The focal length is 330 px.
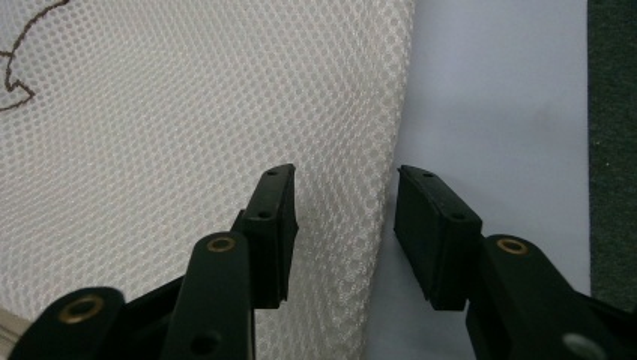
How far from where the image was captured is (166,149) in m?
0.137

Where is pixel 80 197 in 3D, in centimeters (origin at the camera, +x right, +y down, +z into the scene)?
(-10.0, 0.7, 13.6)

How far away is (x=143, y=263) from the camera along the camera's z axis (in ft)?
0.349

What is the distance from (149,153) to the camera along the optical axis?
137mm

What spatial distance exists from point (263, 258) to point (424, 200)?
1.56 inches

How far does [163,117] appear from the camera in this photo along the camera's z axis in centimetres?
14.2

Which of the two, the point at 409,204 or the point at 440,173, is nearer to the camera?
the point at 409,204

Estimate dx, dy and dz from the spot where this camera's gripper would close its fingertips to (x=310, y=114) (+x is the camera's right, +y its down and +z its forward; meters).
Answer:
(-0.012, -0.033, 0.018)

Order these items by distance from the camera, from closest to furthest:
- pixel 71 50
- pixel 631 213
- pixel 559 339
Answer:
pixel 559 339 < pixel 71 50 < pixel 631 213

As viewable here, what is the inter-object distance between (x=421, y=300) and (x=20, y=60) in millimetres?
209

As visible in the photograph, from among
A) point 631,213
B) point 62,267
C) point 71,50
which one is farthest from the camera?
point 631,213

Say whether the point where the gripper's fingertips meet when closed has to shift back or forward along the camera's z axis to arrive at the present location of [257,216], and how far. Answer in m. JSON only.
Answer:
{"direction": "back", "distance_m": 0.041}

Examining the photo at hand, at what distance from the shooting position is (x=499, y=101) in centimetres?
12.1

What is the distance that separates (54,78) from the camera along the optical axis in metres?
0.157

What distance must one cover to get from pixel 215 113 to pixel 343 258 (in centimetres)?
8.5

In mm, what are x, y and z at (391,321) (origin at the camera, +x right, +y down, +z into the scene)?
(23, 45, 104)

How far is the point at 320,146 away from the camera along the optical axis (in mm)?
111

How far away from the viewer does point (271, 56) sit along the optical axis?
5.61 inches

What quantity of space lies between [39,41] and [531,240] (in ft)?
0.753

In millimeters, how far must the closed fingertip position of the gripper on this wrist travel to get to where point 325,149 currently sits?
18

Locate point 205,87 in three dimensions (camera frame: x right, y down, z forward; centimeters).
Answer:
(-5.0, -4.1, 14.3)

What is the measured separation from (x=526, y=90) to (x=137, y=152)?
157 millimetres

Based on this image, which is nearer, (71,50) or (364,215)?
(364,215)

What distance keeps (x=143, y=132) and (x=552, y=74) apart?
166 mm

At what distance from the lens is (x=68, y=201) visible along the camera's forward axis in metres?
0.136

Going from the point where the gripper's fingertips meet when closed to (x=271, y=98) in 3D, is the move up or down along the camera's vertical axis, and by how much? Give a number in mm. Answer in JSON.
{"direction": "up", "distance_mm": 41}
